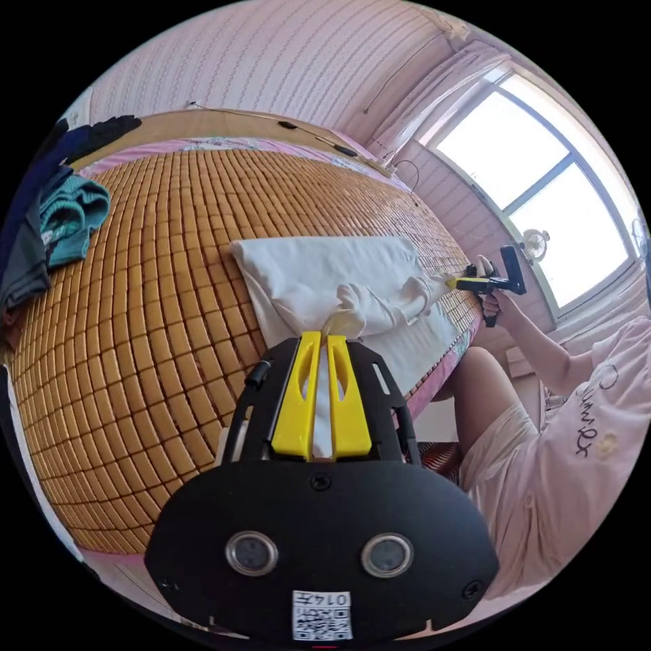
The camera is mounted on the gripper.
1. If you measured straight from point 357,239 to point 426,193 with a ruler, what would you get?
~72.0 in.
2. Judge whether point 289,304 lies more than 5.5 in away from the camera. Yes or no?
Yes.
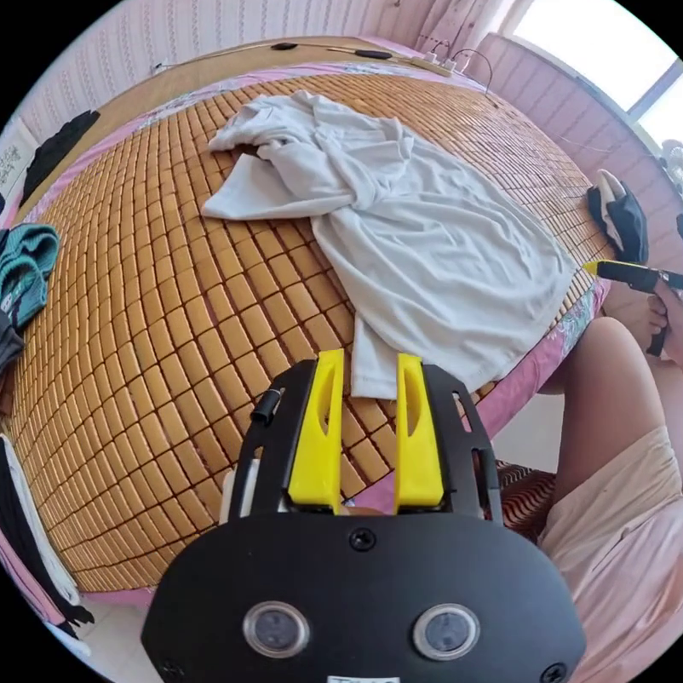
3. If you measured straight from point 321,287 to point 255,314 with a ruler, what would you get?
~3.0 in.
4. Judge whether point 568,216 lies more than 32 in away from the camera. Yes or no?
No.
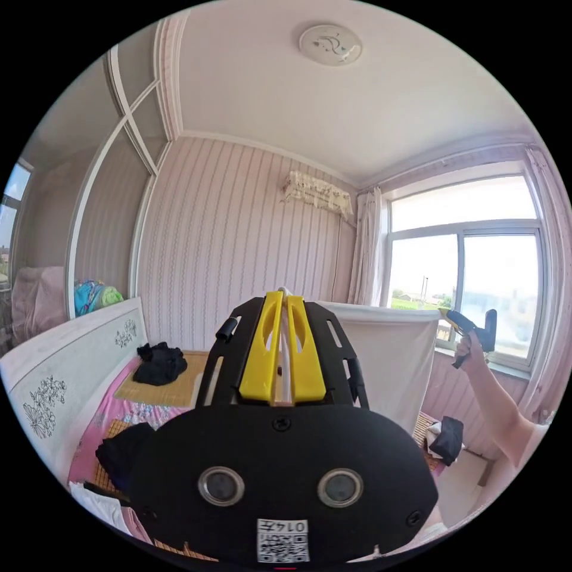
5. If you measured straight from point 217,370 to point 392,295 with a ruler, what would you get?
~109.3 in.
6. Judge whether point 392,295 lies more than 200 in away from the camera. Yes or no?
No.
